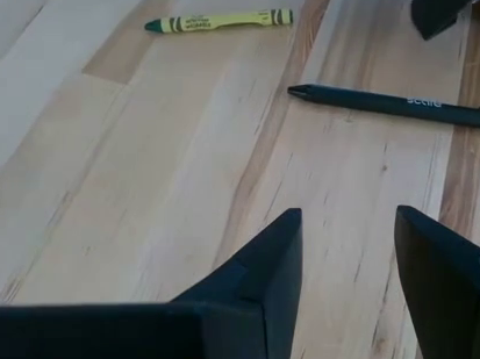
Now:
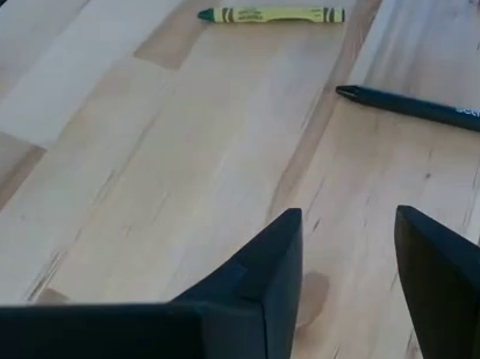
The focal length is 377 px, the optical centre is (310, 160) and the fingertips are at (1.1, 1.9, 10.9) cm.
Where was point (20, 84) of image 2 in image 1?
out of view
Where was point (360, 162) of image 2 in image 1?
[318, 160]
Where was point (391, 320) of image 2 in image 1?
[355, 313]
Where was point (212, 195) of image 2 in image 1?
[172, 204]
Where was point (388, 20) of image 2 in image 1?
[337, 18]
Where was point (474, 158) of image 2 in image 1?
[429, 146]
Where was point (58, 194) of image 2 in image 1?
[11, 220]
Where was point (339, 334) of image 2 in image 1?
[305, 329]
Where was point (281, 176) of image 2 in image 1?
[240, 179]
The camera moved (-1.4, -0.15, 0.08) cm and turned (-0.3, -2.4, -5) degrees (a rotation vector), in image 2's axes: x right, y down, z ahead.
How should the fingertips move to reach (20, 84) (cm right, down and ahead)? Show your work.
Same point in image 1: out of view, so can't triangulate
Estimated depth ≈ 21.7 cm
Right of the camera ≈ -16.9 cm
Down from the camera ≈ -4.4 cm
From the fingertips = (right, down, depth) − fingertips = (-16.9, -4.4, 21.7) − (1.1, 1.9, 10.9) = (-18.0, -6.3, 10.8) cm
Would the fingertips close on that exact spot? no
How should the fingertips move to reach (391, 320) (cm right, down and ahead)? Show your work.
Same point in image 1: (355, 313)
Lens distortion: small
With the camera's turn undone = (355, 313) rotated by (0.3, 2.4, 5) degrees = (357, 316)
Shift in x = 357 − 391 = -34 px
Pixels from centre = 357 − 310 = 47 px
Depth = (focal length × move right − pixels from centre × move ahead) / shift = (377 × (-1.4) − 47 × 0.08) / (-34) = (-527.8 − 3.76) / (-34) = -531.56 / (-34) = 15.6 cm
Right of the camera = (x − centre x) × depth / focal length = (391 − 310) × 15.6 / 377 = 3.4 cm
Down from the camera = (y − centre y) × depth / focal length = (320 − 160) × 15.6 / 377 = 6.6 cm
From the fingertips = (right, down, depth) − fingertips = (3.4, 6.6, 15.6) − (1.1, 1.9, 10.9) = (2.3, 4.7, 4.7) cm
Would the fingertips close on that exact spot? no
